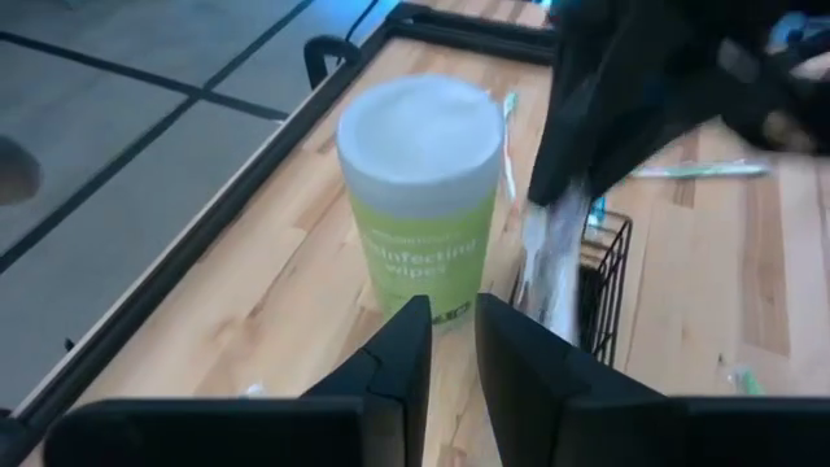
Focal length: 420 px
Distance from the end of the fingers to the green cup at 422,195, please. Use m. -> 0.137 m
